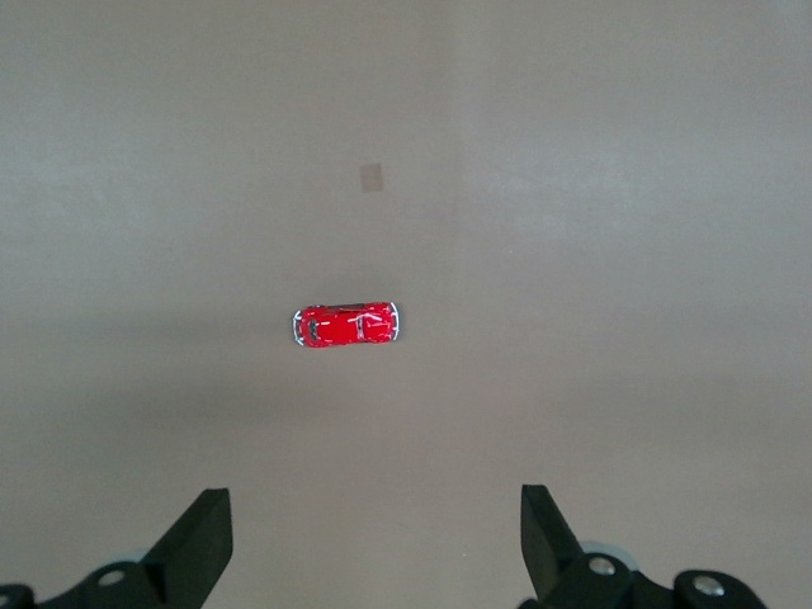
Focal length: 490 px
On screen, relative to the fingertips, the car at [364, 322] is higher.
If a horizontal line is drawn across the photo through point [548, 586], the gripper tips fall above it.
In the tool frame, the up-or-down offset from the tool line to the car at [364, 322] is 0.6 inches up.
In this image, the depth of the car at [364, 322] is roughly 21.2 inches.
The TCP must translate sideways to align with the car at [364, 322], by 1.6 inches to the left.
